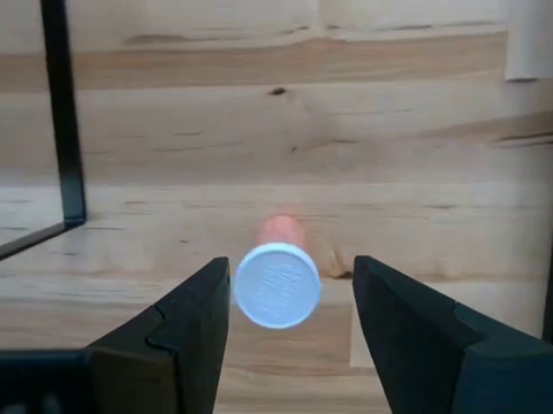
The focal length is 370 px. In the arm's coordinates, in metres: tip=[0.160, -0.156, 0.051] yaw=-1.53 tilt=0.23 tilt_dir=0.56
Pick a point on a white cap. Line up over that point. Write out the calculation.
White cap: at (278, 282)
Where the gripper would land: (297, 270)
Error right in the picture ≈ -0.006 m
Error up in the picture ≈ -0.004 m
Picture right, in the arm's axes = (cos(yaw), sin(yaw)) = (cos(-1.53), sin(-1.53)) = (0.041, -0.999)
Picture up, in the arm's axes = (-sin(yaw), cos(yaw)) = (0.999, 0.041)
Move = error right × picture right + error up × picture up = -0.006 × (0.041, -0.999) + (-0.004) × (0.999, 0.041) = (-0.004, 0.006) m
Goal = tip + move = (0.160, -0.156) + (-0.004, 0.006) = (0.156, -0.150) m
Length of the move = √((-0.004)² + 0.006²) = 0.007 m
Lined up before the move (within 0.02 m)? 0.007 < 0.02, so yes
